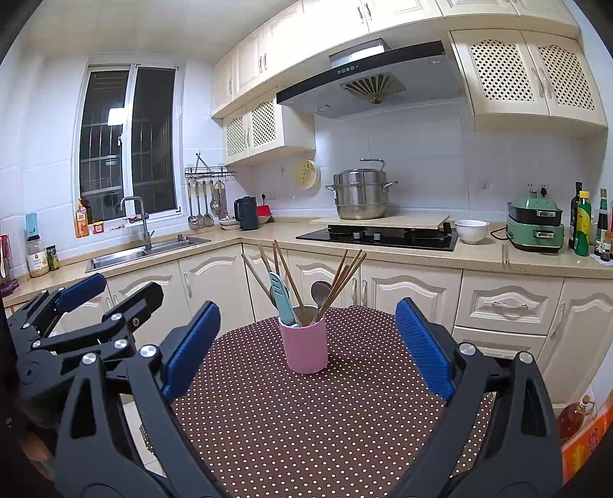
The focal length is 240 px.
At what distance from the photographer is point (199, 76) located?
5.111 ft

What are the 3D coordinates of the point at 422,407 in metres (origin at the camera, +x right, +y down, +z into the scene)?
(0.171, 0.256, 0.253)

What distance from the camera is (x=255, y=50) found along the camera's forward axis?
123.4cm

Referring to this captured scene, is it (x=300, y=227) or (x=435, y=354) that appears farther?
(x=300, y=227)

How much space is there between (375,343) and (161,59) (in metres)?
2.40

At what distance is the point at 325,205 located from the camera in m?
1.67

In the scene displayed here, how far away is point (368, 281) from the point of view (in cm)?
89.8

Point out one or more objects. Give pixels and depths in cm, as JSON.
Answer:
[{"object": "pink utensil cup", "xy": [303, 346], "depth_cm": 36.7}]

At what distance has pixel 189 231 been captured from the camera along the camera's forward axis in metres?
1.68

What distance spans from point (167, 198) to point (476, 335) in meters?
2.09

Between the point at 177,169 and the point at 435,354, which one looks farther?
the point at 177,169

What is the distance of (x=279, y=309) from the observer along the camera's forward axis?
1.282 ft

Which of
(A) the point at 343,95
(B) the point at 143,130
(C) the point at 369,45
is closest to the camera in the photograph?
(C) the point at 369,45

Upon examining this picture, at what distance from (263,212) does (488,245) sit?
1.61 metres

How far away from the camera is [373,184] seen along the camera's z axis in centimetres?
106.9

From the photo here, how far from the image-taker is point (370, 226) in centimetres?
100.6

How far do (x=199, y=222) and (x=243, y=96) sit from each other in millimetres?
1017

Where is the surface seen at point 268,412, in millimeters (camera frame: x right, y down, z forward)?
(-61, 271, 286)
